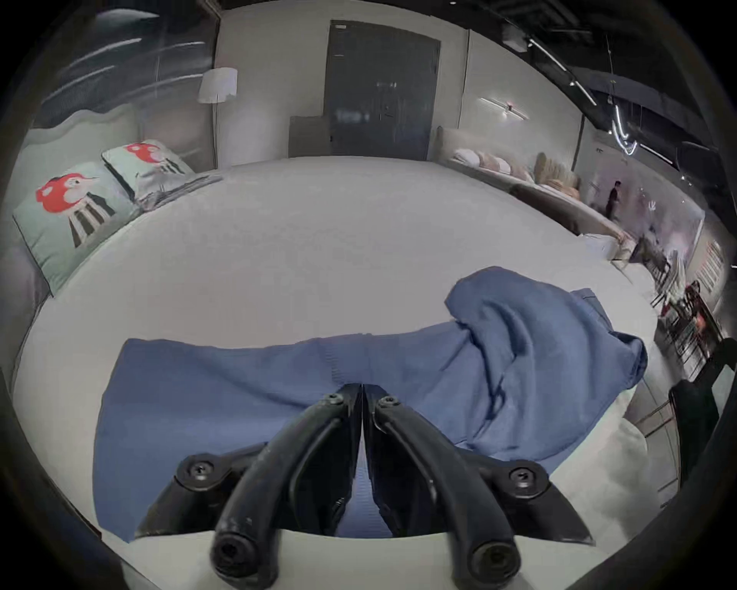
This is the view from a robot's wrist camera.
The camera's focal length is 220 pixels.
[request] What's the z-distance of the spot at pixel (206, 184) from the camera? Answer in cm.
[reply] 57.7cm.
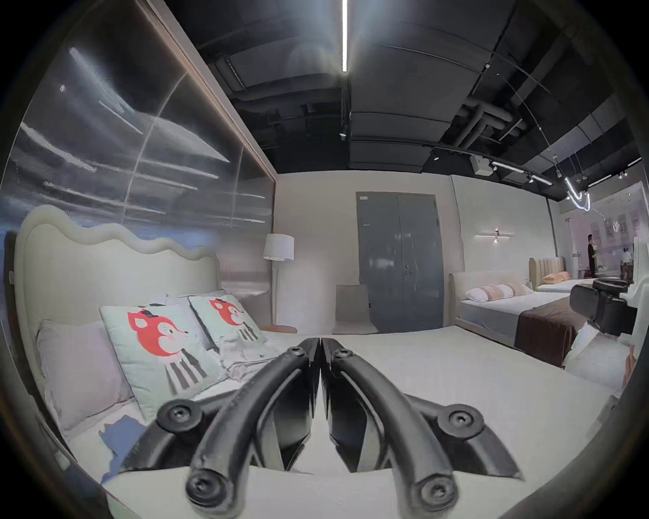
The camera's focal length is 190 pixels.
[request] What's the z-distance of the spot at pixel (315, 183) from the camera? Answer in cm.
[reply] 312.6cm.
